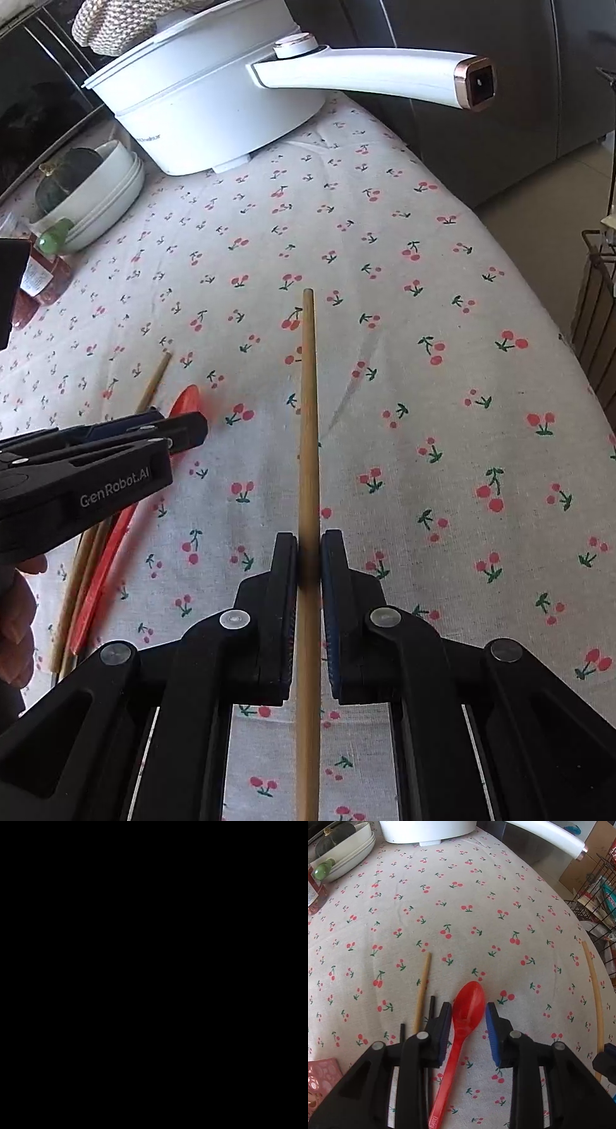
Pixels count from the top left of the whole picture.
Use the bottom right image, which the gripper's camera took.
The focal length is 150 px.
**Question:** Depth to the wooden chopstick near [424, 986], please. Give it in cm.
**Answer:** around 13.3cm

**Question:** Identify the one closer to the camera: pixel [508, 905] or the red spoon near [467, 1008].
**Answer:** the red spoon near [467, 1008]

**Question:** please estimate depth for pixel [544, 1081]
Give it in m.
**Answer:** around 0.109m

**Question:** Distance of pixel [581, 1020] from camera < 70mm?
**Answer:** no

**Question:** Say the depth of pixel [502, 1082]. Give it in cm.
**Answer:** around 11.1cm

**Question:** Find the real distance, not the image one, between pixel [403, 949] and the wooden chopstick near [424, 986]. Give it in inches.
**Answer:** around 1.8in

